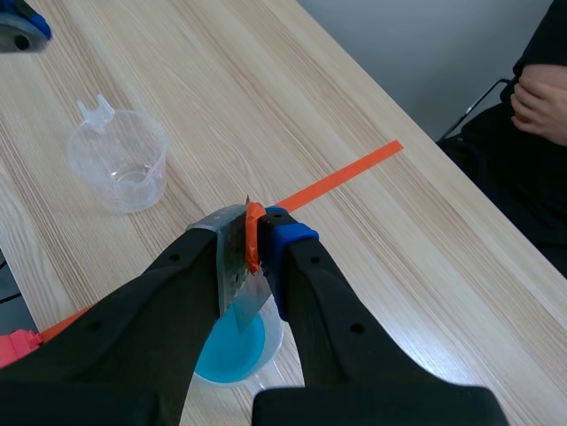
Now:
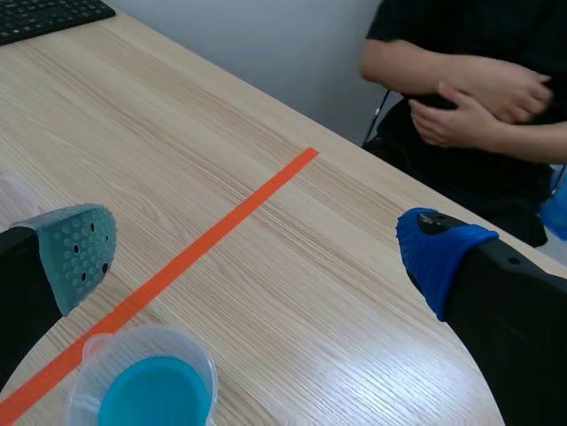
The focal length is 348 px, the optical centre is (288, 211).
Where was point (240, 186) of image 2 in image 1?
[324, 163]
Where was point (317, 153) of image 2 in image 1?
[401, 147]
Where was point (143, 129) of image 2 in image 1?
[248, 84]
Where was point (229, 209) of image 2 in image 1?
[310, 182]
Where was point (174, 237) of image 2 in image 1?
[259, 195]
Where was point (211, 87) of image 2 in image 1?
[317, 54]
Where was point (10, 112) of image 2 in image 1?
[139, 41]
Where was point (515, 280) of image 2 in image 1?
on the gripper
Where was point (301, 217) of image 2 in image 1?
[371, 207]
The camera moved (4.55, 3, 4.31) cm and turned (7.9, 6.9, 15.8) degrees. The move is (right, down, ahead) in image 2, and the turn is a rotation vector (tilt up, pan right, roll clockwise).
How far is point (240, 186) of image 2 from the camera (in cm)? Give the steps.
Same point in image 1: (324, 163)
Lens distortion: small
With the camera's turn undone = (324, 163) rotated by (-7.9, -6.9, -15.8) degrees = (275, 209)
Disparity in x = 275 - 240 = 35 px
Pixels from centre = 275 - 288 = -13 px
Depth = (focal length * move right - pixels from centre * move ahead) / disparity = (348 * 4.55 - (-13) * 4.31) / 35 = (1583.4 - (-56.03)) / 35 = 1639.43 / 35 = 46.8 cm
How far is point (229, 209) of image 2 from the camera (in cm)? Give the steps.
Same point in image 1: (310, 182)
Lens distortion: small
With the camera's turn undone = (310, 182) rotated by (-7.9, -6.9, -15.8) degrees = (266, 230)
Disparity in x = 266 - 229 = 37 px
Pixels from centre = 266 - 288 = -22 px
Depth = (focal length * move right - pixels from centre * move ahead) / disparity = (348 * 4.55 - (-22) * 4.31) / 37 = (1583.4 - (-94.82)) / 37 = 1678.22 / 37 = 45.4 cm
